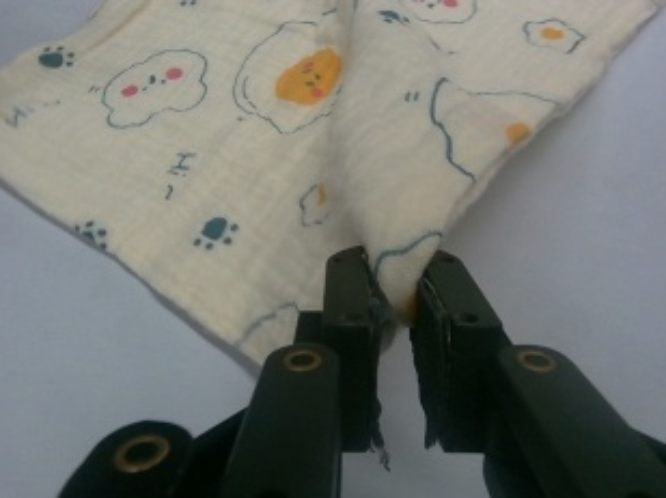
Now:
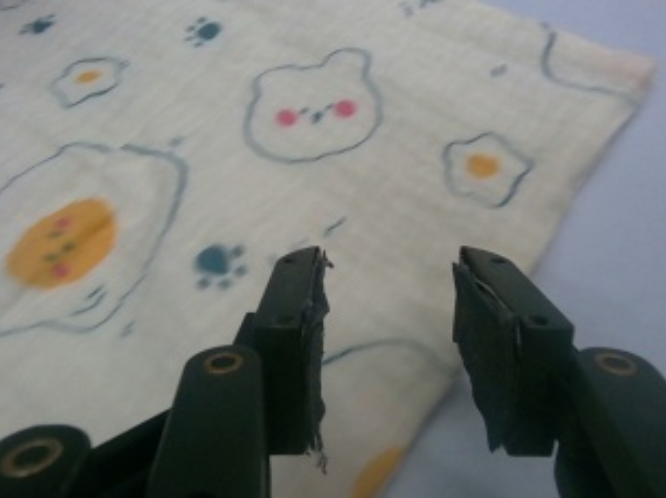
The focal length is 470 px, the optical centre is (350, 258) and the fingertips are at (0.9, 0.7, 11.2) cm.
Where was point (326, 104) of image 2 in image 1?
[436, 1]
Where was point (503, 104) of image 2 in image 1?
[563, 4]
